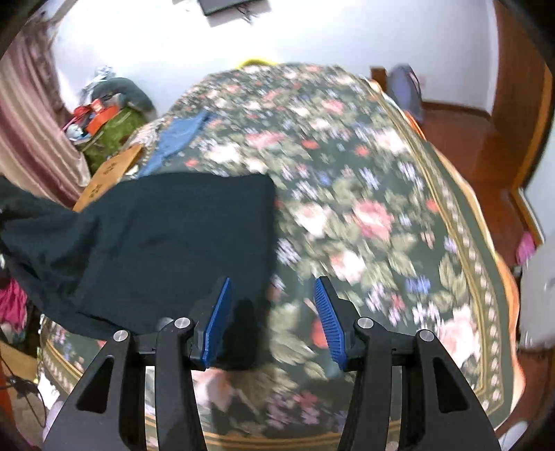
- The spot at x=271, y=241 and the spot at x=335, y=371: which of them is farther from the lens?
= spot at x=271, y=241
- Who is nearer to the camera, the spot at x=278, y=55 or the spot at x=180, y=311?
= spot at x=180, y=311
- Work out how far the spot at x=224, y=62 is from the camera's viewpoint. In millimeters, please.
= 1157
